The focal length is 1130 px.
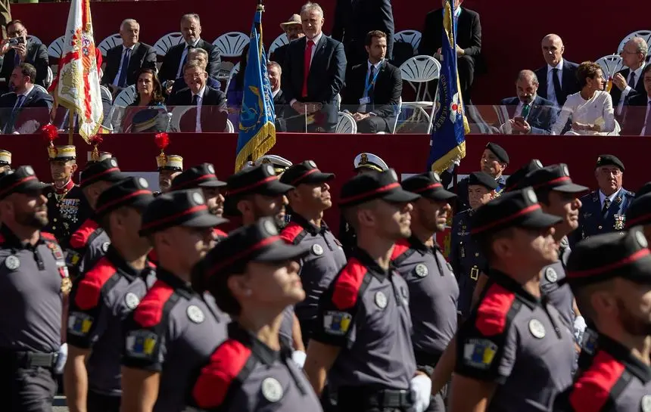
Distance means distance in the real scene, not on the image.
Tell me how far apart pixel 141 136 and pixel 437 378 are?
9.26 meters

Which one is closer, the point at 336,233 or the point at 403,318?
the point at 403,318

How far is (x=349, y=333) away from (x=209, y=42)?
1281cm

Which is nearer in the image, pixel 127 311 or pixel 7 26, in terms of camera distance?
pixel 127 311

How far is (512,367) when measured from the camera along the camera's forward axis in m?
4.98

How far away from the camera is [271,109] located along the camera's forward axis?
1327 cm

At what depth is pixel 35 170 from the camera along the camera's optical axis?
15164 mm

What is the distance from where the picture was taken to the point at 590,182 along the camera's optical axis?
12.9 m

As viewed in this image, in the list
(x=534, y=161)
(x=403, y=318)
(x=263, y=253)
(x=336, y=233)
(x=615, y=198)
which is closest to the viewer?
(x=263, y=253)

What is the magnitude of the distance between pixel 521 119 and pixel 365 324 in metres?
7.49

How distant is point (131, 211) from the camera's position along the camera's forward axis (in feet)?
21.0

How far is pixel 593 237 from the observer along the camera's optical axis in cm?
460

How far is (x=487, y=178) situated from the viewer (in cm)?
1048

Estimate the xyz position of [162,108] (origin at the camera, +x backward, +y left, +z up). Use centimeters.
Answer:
(-1427, 207, 124)

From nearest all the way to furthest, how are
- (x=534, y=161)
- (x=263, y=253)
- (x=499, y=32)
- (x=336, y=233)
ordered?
(x=263, y=253)
(x=534, y=161)
(x=336, y=233)
(x=499, y=32)

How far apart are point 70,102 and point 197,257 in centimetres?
889

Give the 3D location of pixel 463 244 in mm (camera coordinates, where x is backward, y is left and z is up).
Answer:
(-10195, -1251, -349)

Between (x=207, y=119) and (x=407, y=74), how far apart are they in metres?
3.06

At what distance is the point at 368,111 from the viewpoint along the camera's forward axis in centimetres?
1349

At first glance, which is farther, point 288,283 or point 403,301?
point 403,301

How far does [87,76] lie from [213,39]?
15.8ft

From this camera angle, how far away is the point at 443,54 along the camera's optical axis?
1255 cm

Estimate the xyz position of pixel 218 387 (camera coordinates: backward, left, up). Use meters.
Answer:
(-4.29, 0.41, -0.69)
